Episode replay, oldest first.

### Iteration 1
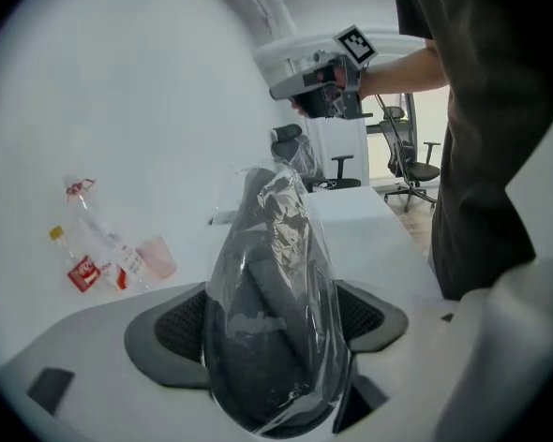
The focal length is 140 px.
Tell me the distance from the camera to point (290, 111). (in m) Approx. 1.78m.
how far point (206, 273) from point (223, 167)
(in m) Approx. 0.51m.

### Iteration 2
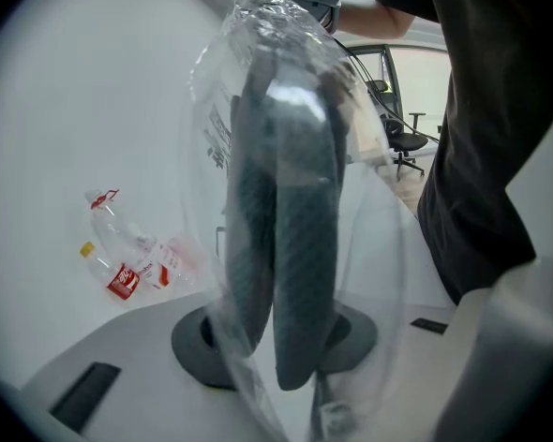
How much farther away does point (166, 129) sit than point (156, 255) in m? Approx. 0.10m.
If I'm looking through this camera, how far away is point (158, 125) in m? Approx. 0.30m.
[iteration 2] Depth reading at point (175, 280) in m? Approx. 0.27m.
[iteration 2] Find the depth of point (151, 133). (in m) Approx. 0.28m.
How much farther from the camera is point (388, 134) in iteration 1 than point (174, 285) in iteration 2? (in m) 1.21m.
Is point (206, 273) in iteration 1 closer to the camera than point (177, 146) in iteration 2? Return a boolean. True
